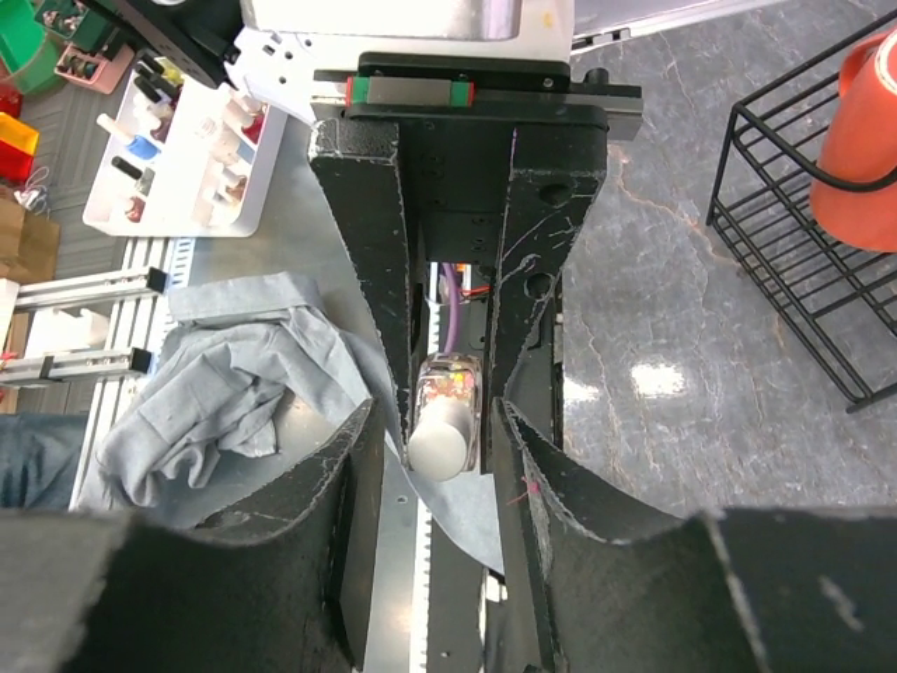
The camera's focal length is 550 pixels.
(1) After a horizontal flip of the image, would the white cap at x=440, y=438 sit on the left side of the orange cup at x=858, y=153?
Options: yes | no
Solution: no
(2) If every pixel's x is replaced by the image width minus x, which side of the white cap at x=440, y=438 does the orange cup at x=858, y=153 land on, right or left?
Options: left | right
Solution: left
